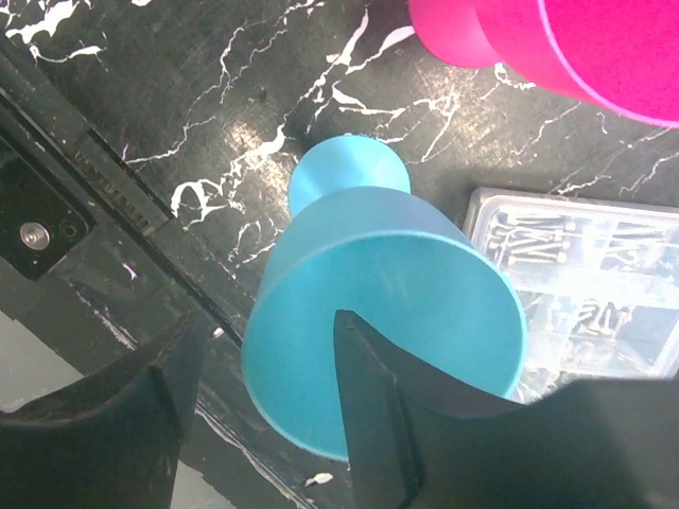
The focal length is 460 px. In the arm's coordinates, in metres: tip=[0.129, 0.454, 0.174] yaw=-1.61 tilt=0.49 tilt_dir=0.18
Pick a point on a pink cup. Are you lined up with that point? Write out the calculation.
Pink cup: at (622, 53)
Spot straight below the gripper: (268, 318)
Gap right in the image ≈ 0.101 m
Gap up in the image ≈ 0.079 m
Image right, in the arm's axes = (cos(yaw), sin(yaw)) = (cos(-1.61), sin(-1.61)) = (-0.039, -0.999)
Image up, in the arm's axes = (-sin(yaw), cos(yaw)) = (0.999, -0.039)
Move = gap right × image right + gap up × image up = 0.101 × (-0.039, -0.999) + 0.079 × (0.999, -0.039) = (0.075, -0.104) m
New position = tip + move = (0.129, 0.454) + (0.075, -0.104) = (0.204, 0.350) m
Distance to move = √(0.075² + (-0.104)²) = 0.128 m
Lined up (within 0.02 m)? 0.128 ≥ 0.02, so no
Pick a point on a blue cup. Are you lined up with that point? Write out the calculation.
Blue cup: at (371, 257)
Spot straight below the gripper: (268, 318)
Gap right in the image ≈ 0.039 m
Gap up in the image ≈ -0.006 m (as if seen from straight overhead; perspective puts the point's pixel above the landing spot)
Image right, in the arm's axes = (cos(yaw), sin(yaw)) = (cos(-1.61), sin(-1.61)) = (-0.039, -0.999)
Image up, in the arm's axes = (-sin(yaw), cos(yaw)) = (0.999, -0.039)
Move = gap right × image right + gap up × image up = 0.039 × (-0.039, -0.999) + (-0.006) × (0.999, -0.039) = (-0.008, -0.039) m
New position = tip + move = (0.129, 0.454) + (-0.008, -0.039) = (0.121, 0.415) m
Distance to move = √((-0.008)² + (-0.039)²) = 0.040 m
Lined up (within 0.02 m)? 0.040 ≥ 0.02, so no
